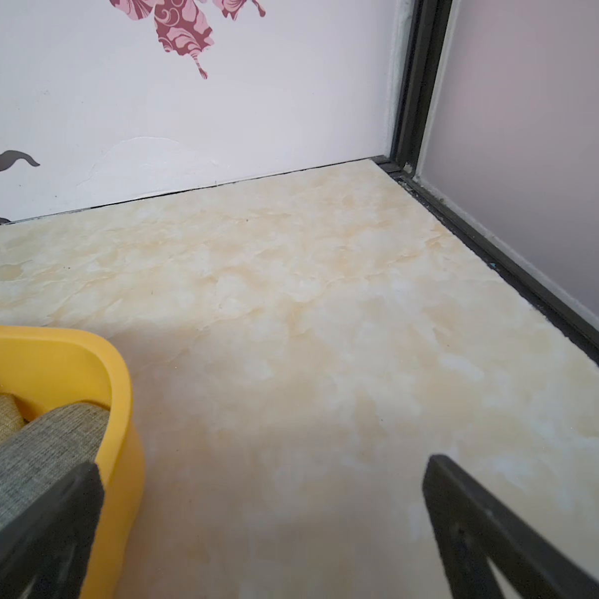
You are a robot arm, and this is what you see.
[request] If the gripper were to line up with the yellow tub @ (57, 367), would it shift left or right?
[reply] Left.
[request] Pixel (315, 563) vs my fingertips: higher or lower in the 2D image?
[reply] Lower.
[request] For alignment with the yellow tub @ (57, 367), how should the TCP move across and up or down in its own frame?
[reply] Left: 118 mm and down: 32 mm.
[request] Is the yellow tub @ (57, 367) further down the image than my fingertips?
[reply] No.
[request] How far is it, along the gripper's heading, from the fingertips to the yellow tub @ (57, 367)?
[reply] ~87 mm.
